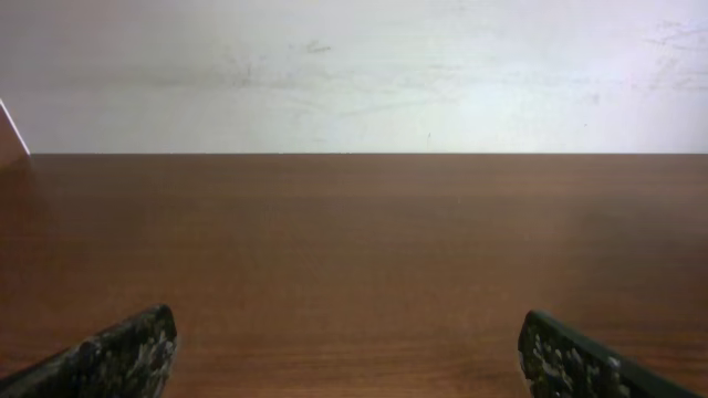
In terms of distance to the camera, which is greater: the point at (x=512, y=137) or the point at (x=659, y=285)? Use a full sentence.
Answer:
Given the point at (x=512, y=137) and the point at (x=659, y=285), the farther one from the lens is the point at (x=512, y=137).
